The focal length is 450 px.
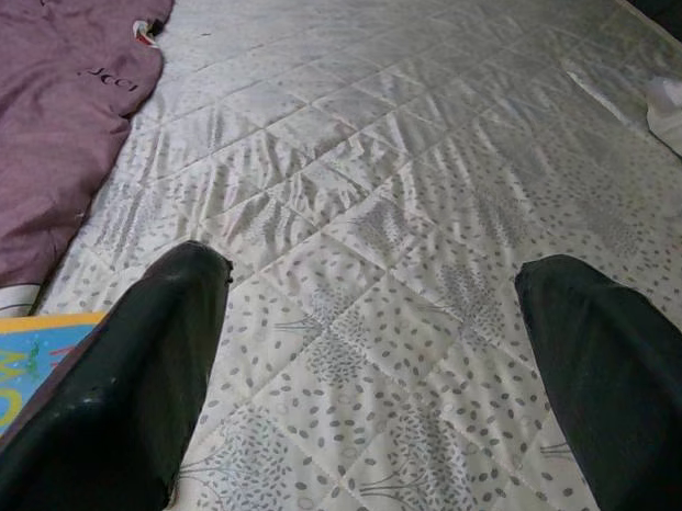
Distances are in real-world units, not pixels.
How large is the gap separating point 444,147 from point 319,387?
1.350 ft

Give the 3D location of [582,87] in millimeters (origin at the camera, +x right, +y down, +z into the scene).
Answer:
(453, -316, 836)

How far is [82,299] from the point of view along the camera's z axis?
43.5 centimetres

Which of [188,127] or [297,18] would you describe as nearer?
[188,127]

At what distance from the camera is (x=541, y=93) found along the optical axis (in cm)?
80.1

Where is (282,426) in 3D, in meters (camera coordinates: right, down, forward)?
(-0.048, 0.142, 0.375)

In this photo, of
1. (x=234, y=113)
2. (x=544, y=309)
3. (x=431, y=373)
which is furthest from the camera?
(x=234, y=113)

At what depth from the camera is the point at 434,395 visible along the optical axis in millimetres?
404

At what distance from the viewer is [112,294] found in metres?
0.441

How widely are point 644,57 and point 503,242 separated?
73.1 cm

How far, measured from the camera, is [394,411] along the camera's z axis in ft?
1.282

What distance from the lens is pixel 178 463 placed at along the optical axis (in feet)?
0.253

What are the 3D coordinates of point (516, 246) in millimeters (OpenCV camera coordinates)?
(209, -11, 535)

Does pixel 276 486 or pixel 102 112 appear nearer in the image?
pixel 276 486

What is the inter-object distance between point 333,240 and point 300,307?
0.098 m

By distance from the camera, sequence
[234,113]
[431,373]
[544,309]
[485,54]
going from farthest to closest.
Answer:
[485,54] → [234,113] → [431,373] → [544,309]

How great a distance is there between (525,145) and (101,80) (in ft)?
2.082

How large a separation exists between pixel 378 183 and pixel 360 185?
0.024m

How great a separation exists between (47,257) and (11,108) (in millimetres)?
278

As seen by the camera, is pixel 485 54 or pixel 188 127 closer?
pixel 188 127

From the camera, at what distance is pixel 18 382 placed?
0.366 metres

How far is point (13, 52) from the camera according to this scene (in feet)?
2.190

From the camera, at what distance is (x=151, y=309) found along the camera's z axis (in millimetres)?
68
